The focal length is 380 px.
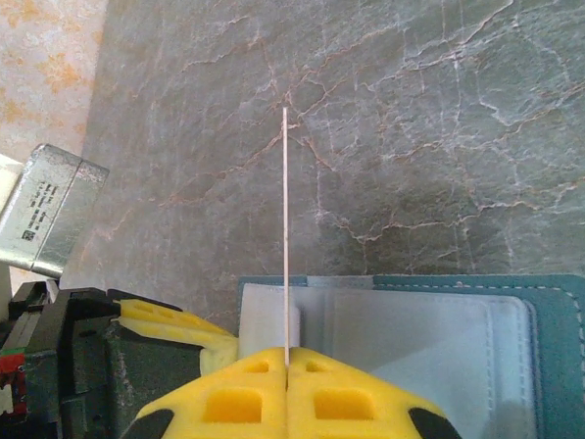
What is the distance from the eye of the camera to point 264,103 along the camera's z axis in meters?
0.206

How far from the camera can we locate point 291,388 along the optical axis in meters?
0.071

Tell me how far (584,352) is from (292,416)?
0.250 feet

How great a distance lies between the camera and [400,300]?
5.15 inches

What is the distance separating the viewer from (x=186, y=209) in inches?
10.30

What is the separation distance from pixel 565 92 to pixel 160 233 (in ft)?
0.854

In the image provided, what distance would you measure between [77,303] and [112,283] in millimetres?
220

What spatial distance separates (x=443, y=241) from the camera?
12.2 cm

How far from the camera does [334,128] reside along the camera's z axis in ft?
0.539

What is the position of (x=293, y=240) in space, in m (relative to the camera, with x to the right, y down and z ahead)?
(0.000, 0.010, 0.176)

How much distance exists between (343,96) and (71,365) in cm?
14.8

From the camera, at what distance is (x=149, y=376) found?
0.143 metres

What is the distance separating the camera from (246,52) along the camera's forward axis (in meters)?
0.226

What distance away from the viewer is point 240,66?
9.02 inches

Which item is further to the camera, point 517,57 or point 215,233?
point 215,233

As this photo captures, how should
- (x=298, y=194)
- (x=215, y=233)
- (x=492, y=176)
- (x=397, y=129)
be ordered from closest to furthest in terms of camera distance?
1. (x=492, y=176)
2. (x=397, y=129)
3. (x=298, y=194)
4. (x=215, y=233)

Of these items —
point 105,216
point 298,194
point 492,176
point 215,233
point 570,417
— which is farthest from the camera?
point 105,216

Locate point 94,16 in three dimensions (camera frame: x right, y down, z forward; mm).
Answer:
(-301, -309, 576)

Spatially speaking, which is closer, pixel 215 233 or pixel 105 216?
pixel 215 233

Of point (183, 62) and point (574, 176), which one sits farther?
point (183, 62)

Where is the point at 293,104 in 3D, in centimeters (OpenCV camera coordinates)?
(0.0, -5.6, 18.7)

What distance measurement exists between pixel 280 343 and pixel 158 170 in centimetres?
20.6

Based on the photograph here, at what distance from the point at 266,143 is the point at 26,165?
11.0 cm
